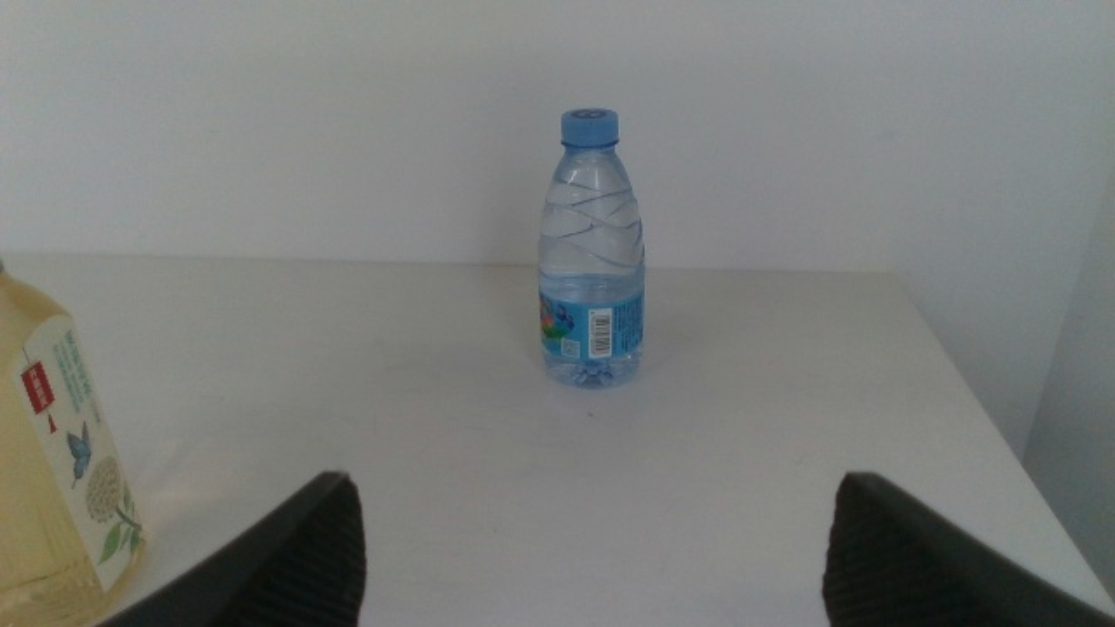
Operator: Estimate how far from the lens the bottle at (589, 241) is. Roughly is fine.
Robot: 45 centimeters.
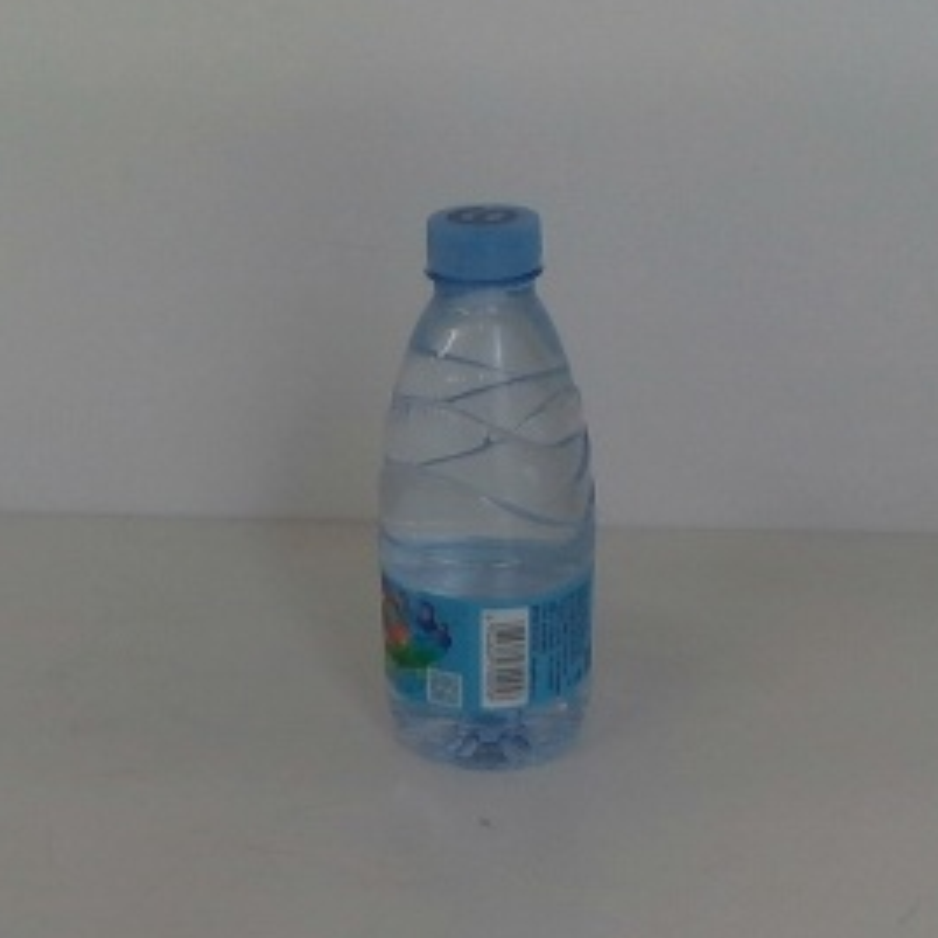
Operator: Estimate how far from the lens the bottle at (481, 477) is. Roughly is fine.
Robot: 45 centimeters.
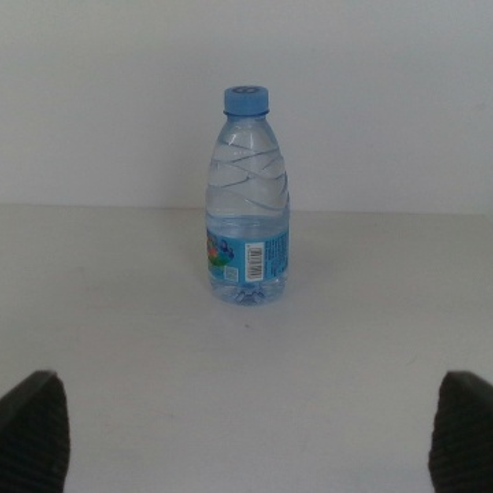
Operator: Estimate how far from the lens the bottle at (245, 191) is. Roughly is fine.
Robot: 45 centimeters.
